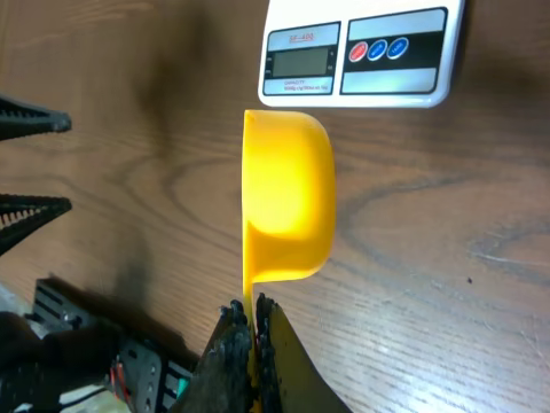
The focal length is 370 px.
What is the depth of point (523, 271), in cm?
21.6
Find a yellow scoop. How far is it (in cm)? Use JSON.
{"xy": [287, 149], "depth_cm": 10.1}
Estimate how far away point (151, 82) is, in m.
0.45
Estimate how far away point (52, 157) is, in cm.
59.5
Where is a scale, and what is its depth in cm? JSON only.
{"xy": [358, 53], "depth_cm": 27.0}
